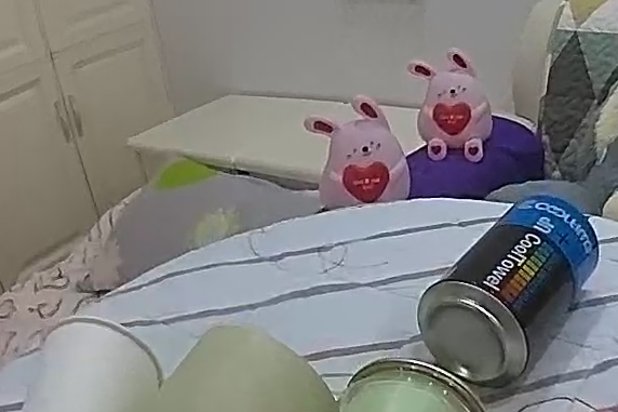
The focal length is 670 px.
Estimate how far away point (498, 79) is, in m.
1.354
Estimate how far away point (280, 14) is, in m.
1.650
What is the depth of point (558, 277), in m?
0.351
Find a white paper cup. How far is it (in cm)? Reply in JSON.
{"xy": [96, 369], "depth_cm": 30.8}
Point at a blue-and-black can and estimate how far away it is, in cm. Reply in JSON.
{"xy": [486, 320], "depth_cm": 32.3}
